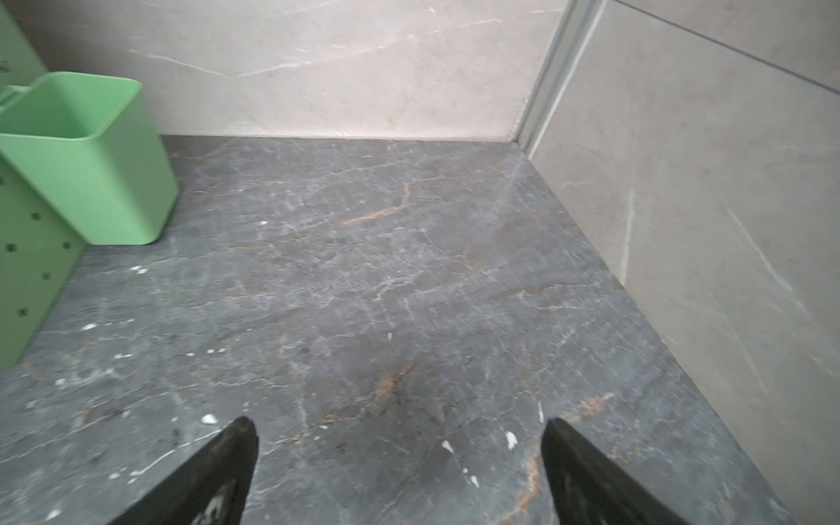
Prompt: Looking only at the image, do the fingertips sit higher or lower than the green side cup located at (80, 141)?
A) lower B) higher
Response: A) lower

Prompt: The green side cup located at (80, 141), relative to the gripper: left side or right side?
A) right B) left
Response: B) left

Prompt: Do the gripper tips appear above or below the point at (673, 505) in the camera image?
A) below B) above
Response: B) above

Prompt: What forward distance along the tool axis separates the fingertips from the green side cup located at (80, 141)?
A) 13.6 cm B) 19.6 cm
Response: A) 13.6 cm

